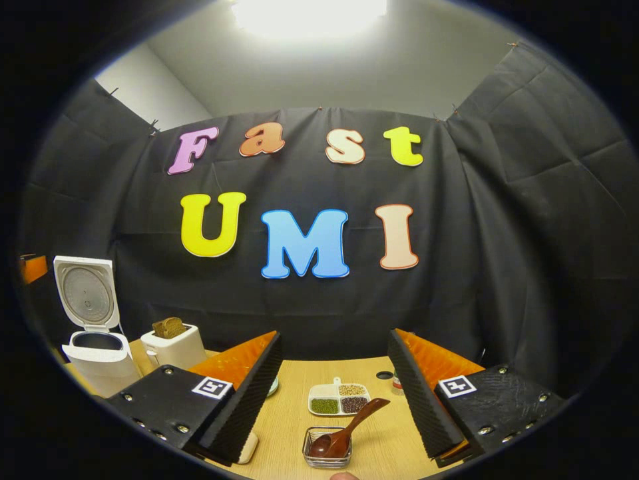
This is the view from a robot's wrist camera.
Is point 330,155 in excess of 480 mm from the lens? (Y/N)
Y
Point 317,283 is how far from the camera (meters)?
It's roughly 0.822 m from the lens.
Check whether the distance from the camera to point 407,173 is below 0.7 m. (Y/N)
N
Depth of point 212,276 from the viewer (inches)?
I'd say 33.2 in.
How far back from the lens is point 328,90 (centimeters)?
About 175.6 cm from the camera.
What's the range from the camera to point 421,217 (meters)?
Depth: 0.848 m.
